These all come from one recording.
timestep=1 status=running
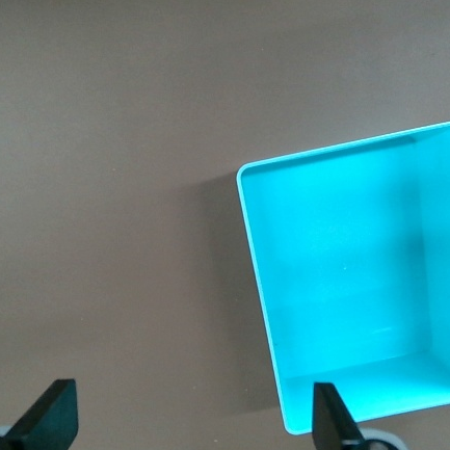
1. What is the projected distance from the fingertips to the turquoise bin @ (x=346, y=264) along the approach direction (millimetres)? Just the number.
364
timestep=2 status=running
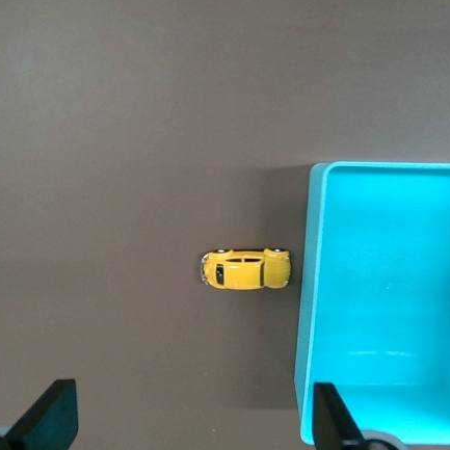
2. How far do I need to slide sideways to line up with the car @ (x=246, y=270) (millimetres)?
39 right
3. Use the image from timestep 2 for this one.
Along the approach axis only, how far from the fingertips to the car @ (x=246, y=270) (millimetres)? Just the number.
307
